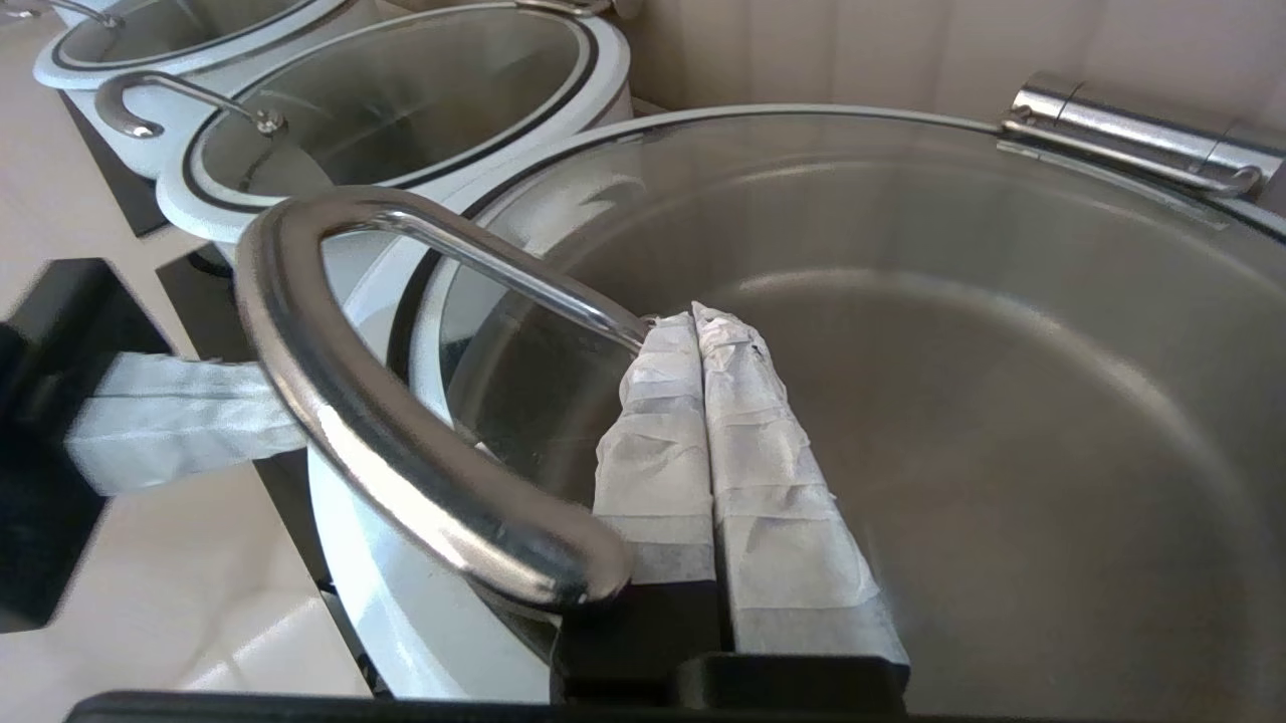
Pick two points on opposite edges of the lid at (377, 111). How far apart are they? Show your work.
Physical size ≈ 33.8 cm
Endpoints: (161, 176), (622, 38)
Size in the image = sqrt((622 - 161)^2 + (176 - 38)^2) = 481 px
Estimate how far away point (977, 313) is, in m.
0.310
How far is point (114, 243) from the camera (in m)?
0.627
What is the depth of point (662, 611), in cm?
7.0
